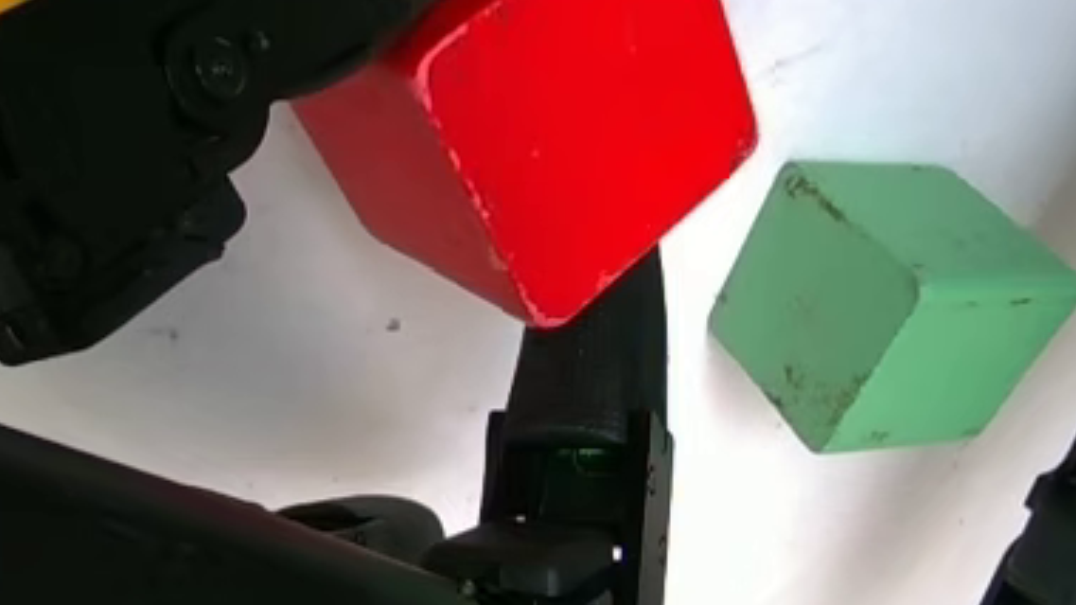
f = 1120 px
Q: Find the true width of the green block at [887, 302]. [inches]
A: 2.7
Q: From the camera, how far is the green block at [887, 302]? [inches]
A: 8.8
